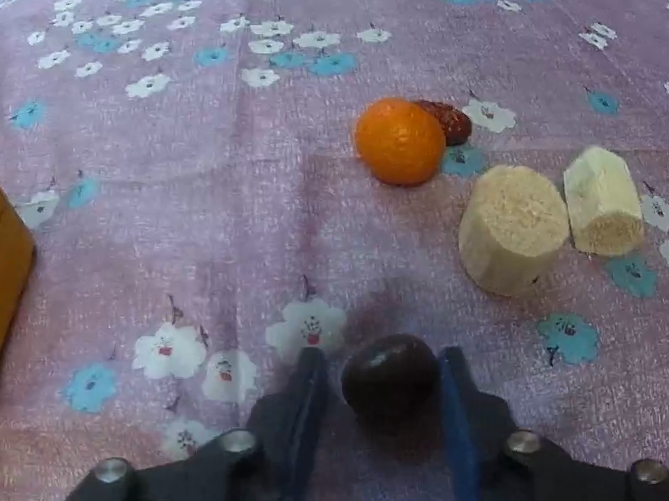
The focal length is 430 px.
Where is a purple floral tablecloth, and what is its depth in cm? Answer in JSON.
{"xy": [218, 157], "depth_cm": 17.4}
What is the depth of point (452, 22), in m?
0.26
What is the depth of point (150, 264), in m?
0.14
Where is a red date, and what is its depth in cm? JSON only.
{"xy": [451, 120], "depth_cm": 17.8}
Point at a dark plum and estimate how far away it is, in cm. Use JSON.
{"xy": [389, 377], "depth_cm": 11.0}
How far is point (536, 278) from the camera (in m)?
0.14
